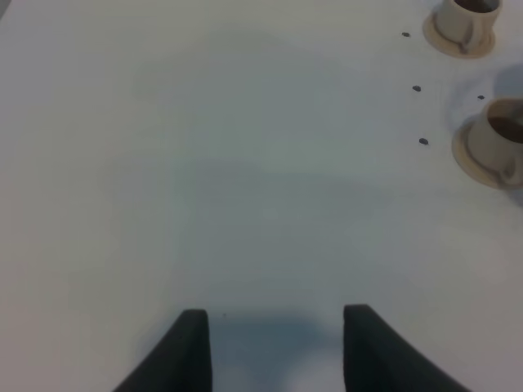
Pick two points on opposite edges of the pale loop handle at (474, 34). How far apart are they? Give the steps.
Physical span ≈ 3.4 cm
Edge pixels: (468, 52), (480, 20)
Apparent span = √((480 - 468)² + (52 - 20)²) = 34 px
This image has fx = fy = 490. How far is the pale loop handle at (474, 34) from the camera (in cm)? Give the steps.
Depth = focal length · physical span / apparent span = 490 · 3.4 / 34 = 49.0 cm
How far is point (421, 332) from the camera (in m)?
0.32
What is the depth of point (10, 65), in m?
0.43
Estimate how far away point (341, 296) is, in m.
0.33
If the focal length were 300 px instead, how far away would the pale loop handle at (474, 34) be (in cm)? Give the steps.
Depth = focal length · physical span / apparent span = 300 · 3.4 / 34 = 30.0 cm
